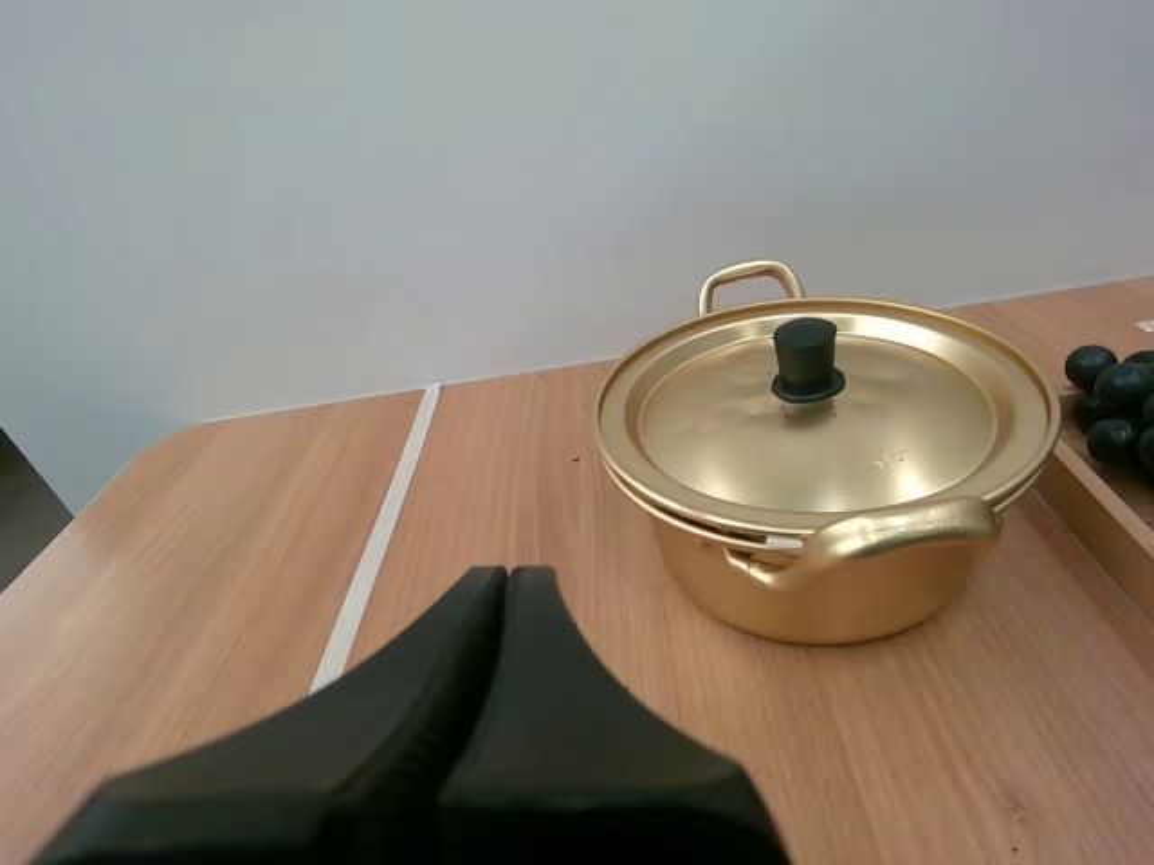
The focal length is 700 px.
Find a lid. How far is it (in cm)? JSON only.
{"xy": [767, 418], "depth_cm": 26.3}
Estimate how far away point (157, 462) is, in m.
0.493
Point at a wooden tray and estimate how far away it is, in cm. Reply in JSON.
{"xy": [1104, 503], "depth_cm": 26.8}
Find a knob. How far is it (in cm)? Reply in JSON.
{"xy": [806, 377], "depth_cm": 26.4}
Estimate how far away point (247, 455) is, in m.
0.478
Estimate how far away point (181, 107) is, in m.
0.410
